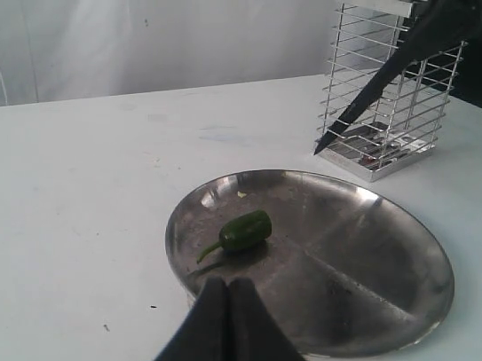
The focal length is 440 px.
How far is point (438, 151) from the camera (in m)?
0.635
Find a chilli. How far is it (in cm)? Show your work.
Pixel: (246, 231)
Edges: (227, 222), (237, 251)
Apparent span = √((237 − 227)² + (251 − 222)²) = 31 px
True span ≈ 2.7 cm
Distance = focal length × true span ÷ apparent span = 440 × 2.7 ÷ 31 = 38.3 cm
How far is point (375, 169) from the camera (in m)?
0.553
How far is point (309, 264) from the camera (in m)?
0.389
